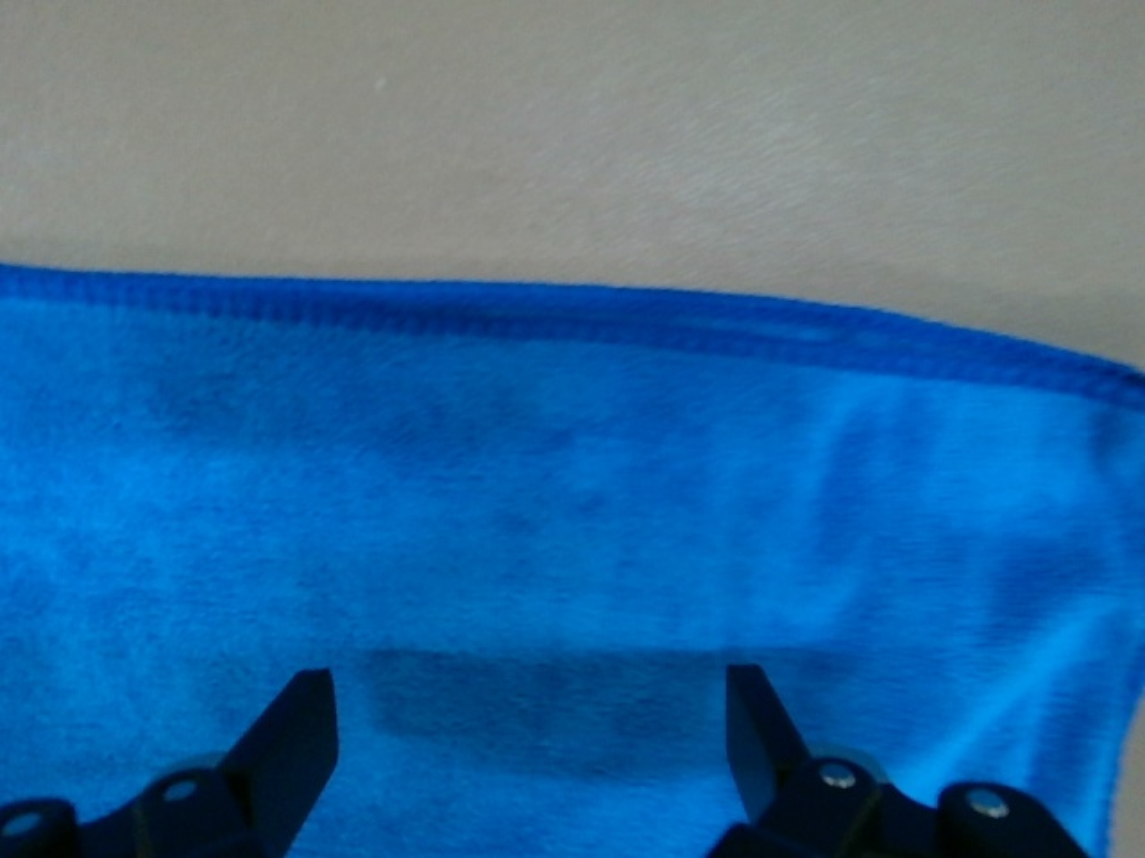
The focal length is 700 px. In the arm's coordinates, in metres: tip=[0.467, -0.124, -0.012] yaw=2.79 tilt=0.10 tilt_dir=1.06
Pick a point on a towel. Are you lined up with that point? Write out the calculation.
Towel: pixel (523, 508)
Spot straight below the gripper: (531, 683)
Error right in the picture ≈ 0.000 m
Error up in the picture ≈ 0.047 m
Picture right, in the arm's axes = (cos(yaw), sin(yaw)) = (cos(2.79), sin(2.79)) = (-0.939, 0.344)
Picture up, in the arm's axes = (-sin(yaw), cos(yaw)) = (-0.344, -0.939)
Move = error right × picture right + error up × picture up = 0.000 × (-0.939, 0.344) + 0.047 × (-0.344, -0.939) = (-0.016, -0.044) m
Target = tip + move = (0.467, -0.124) + (-0.016, -0.044) = (0.451, -0.168) m
Distance to move = √((-0.016)² + (-0.044)²) = 0.047 m
Lined up (within 0.02 m)? 0.047 ≥ 0.02, so no
